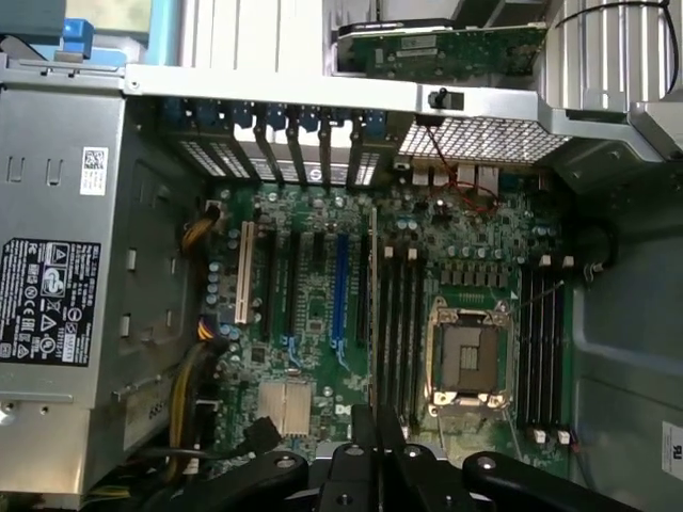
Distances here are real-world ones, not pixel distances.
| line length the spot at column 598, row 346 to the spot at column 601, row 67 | 10.8in |
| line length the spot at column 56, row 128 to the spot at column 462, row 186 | 11.2in |
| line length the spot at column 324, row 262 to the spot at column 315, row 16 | 9.5in |
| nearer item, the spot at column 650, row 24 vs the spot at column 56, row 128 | The spot at column 56, row 128 |
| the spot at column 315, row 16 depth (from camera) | 15.9in |
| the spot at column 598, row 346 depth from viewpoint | 13.3in |
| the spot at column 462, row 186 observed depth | 13.8in |
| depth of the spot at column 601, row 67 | 16.1in |
